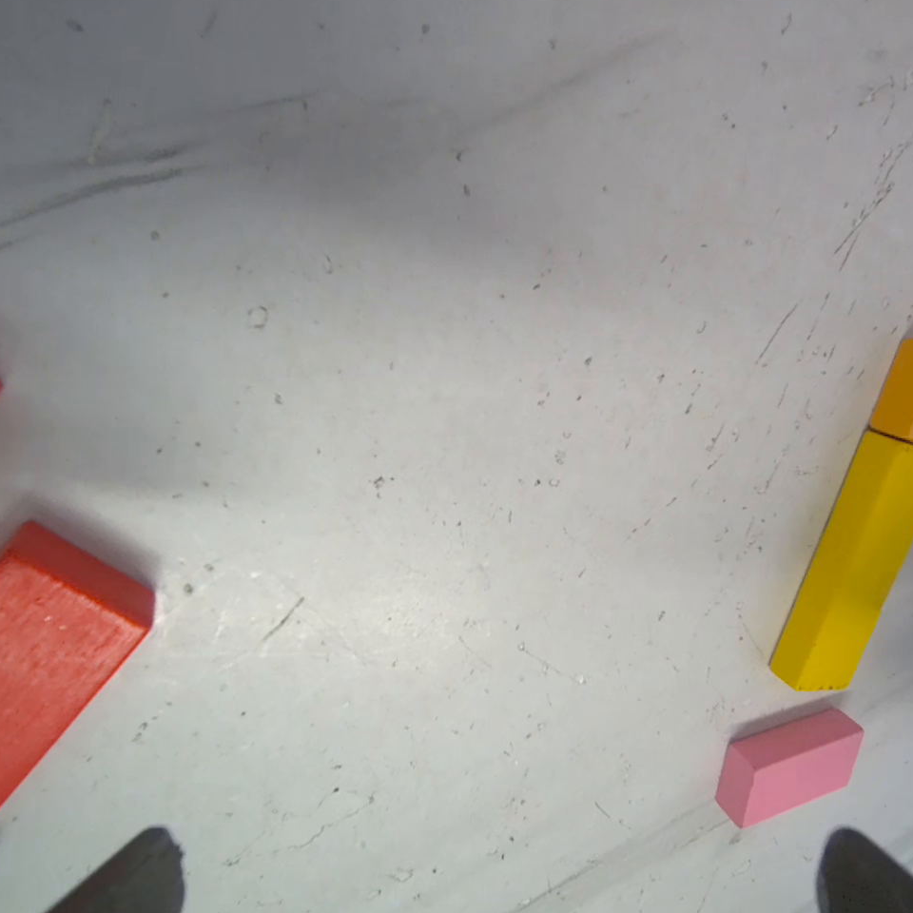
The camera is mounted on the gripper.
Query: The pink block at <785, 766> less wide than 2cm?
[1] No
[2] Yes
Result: 1
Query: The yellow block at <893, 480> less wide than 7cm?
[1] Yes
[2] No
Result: 1
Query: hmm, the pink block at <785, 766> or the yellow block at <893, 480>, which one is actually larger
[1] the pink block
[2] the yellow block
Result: 2
